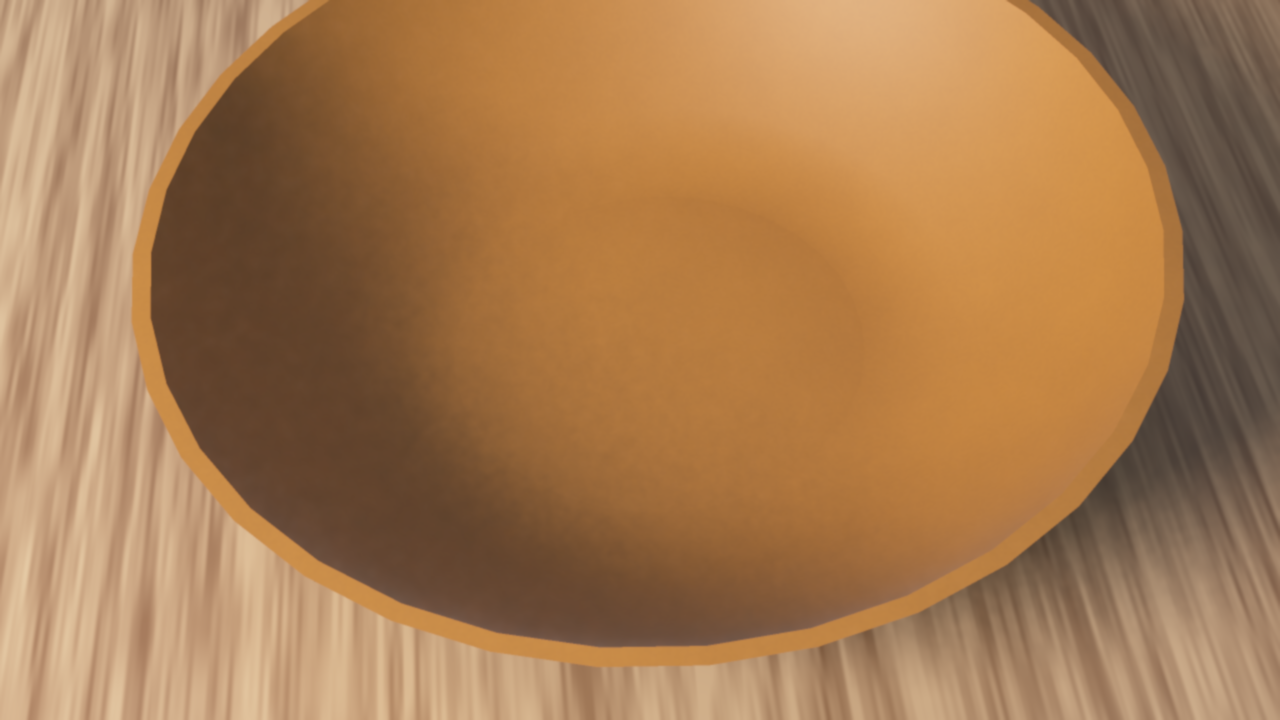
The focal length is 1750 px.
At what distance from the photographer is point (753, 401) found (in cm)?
30.7

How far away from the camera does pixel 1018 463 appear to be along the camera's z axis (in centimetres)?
27.6

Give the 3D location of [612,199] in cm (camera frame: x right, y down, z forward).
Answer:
(-0.5, -3.1, 33.9)

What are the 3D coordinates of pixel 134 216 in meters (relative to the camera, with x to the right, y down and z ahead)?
(-0.100, -0.028, 0.346)

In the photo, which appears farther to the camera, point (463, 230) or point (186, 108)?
point (186, 108)

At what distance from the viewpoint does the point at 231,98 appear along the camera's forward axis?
313 mm

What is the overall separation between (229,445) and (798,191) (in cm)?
12.4

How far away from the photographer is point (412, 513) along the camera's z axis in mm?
286

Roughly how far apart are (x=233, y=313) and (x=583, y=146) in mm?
82

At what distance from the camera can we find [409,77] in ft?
1.105

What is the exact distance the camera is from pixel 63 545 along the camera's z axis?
29.7 cm

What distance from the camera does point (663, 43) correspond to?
0.347 metres

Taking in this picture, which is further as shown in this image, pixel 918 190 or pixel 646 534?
pixel 918 190

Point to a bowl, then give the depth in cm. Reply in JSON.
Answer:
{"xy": [656, 309], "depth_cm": 32.1}

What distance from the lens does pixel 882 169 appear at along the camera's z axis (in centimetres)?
33.3

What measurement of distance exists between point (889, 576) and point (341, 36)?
148 mm

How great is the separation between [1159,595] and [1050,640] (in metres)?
0.020

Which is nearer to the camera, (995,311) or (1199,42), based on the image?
(995,311)
